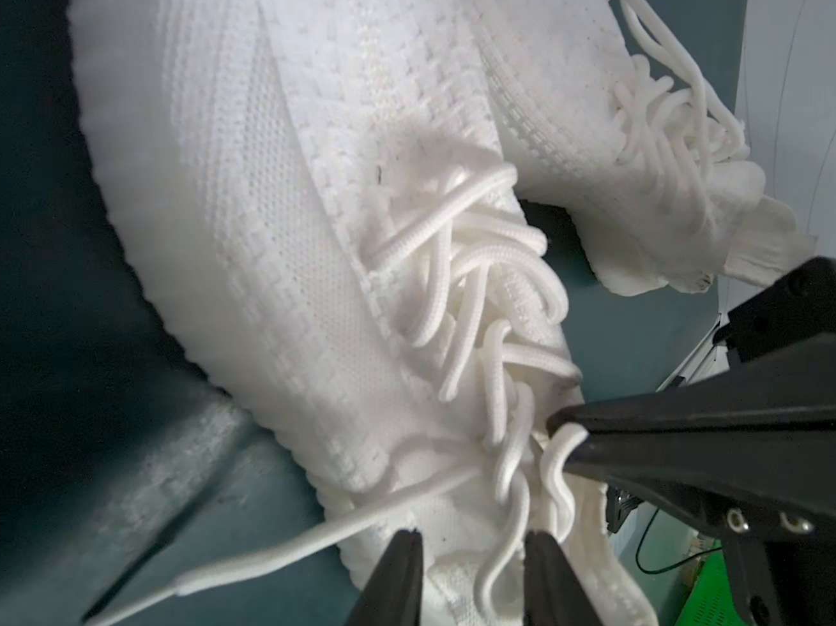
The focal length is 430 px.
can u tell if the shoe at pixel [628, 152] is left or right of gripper It's right for the shoe at pixel [628, 152].
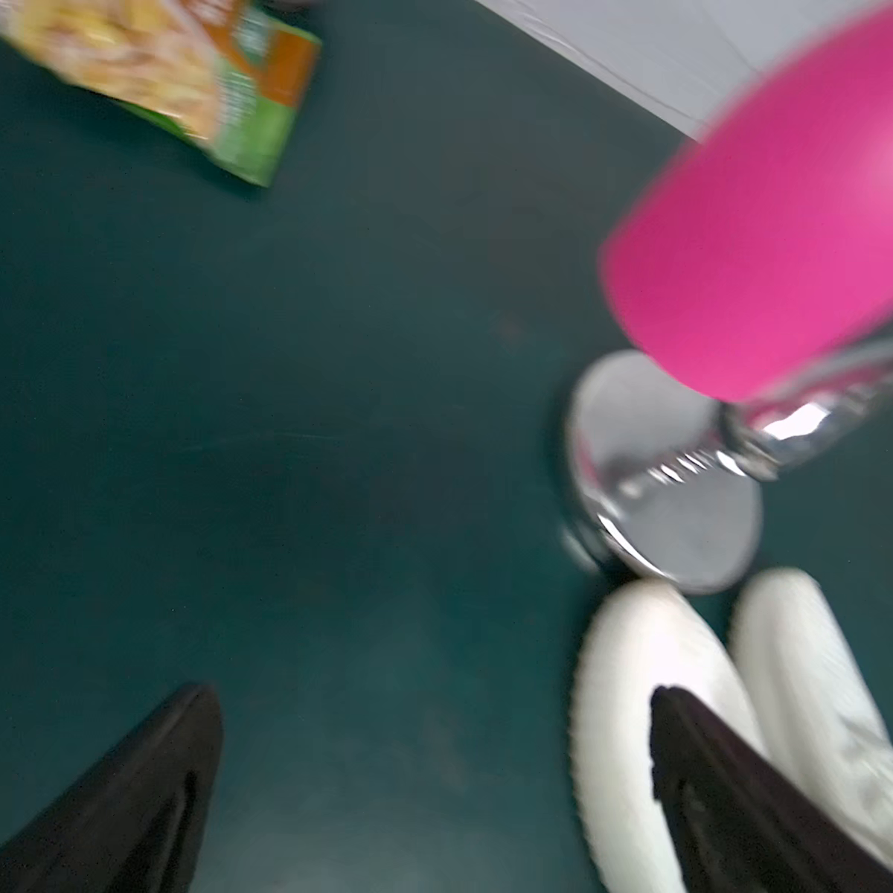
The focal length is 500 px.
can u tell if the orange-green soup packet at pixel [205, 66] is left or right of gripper It's left for the orange-green soup packet at pixel [205, 66].
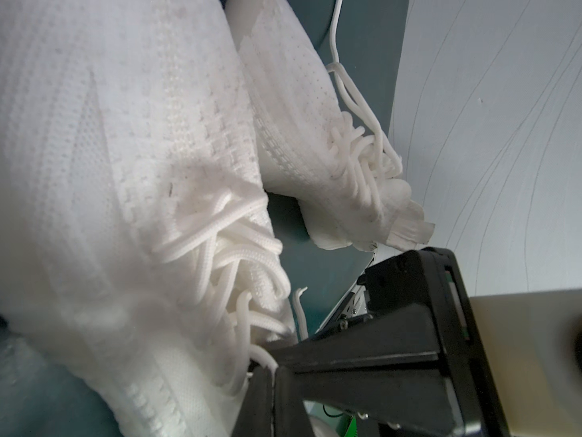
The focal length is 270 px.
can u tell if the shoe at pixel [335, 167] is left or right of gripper It's right for the shoe at pixel [335, 167].
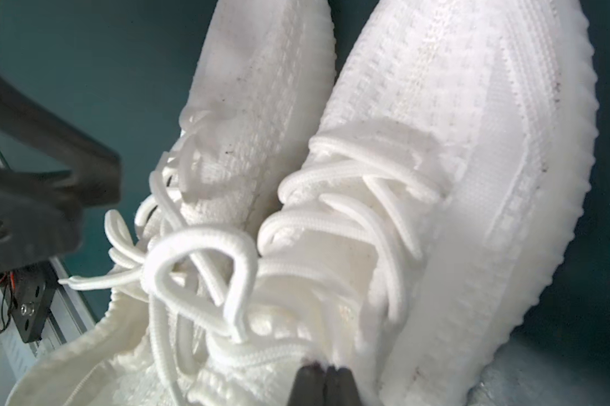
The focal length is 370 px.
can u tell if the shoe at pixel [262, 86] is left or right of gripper It's left for the shoe at pixel [262, 86].
